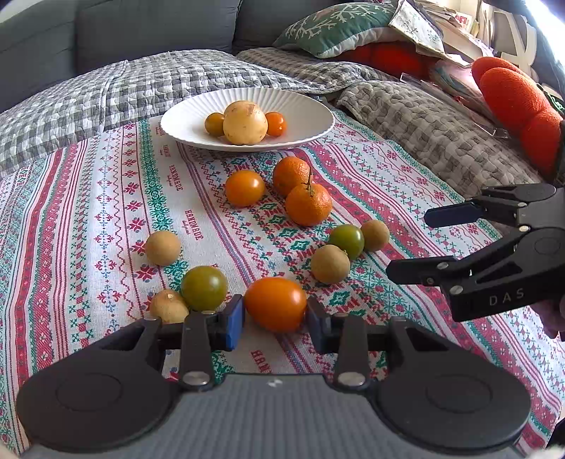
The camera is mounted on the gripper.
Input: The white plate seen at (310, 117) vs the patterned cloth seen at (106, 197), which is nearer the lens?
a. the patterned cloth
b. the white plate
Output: a
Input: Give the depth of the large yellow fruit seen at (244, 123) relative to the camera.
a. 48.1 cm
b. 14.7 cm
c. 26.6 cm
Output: c
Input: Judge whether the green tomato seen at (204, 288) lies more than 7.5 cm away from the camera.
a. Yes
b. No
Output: a
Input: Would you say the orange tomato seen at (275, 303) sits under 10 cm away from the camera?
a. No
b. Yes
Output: a
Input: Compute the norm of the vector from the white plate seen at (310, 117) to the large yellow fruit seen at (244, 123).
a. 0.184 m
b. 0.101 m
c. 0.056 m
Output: b
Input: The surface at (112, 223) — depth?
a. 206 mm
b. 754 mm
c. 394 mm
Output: a
